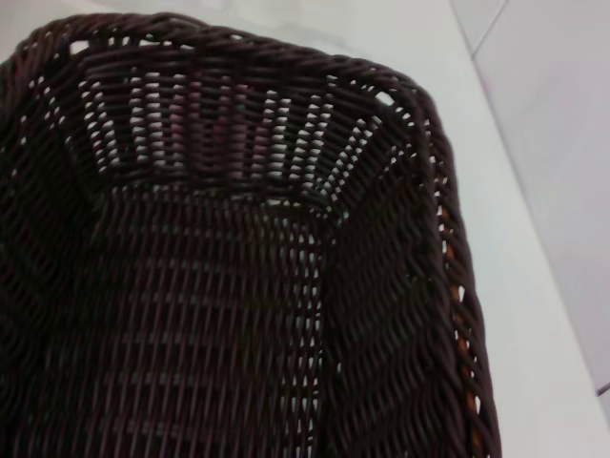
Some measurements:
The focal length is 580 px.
I'm checking: the spot at x=198, y=104 further than 13 centimetres from the camera? Yep
I'm checking: the spot at x=125, y=417 further than 18 centimetres from the camera? Yep
I'm checking: the spot at x=456, y=75 further than 46 centimetres from the camera? Yep
I'm checking: the spot at x=204, y=228 further than 78 centimetres from the camera? Nope
I'm checking: the spot at x=240, y=266 further than 20 centimetres from the camera? Yep
I'm checking: the spot at x=207, y=437 further than 15 centimetres from the camera? Yep
Find the depth of the spot at x=185, y=182. [centimeters] 38 centimetres
Estimate the true distance between the spot at x=204, y=228 and the spot at x=240, y=266. [centimeters] 4 centimetres
